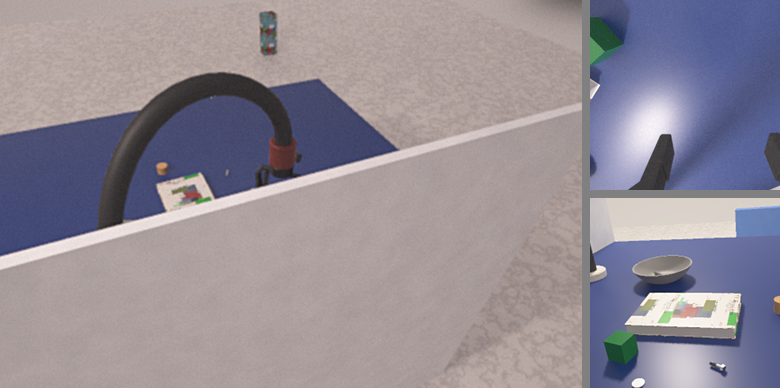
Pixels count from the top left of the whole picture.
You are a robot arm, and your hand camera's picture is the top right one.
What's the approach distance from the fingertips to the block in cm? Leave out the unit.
8.0

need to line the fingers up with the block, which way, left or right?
left

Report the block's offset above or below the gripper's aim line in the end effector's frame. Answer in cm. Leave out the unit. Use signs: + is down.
-5.9

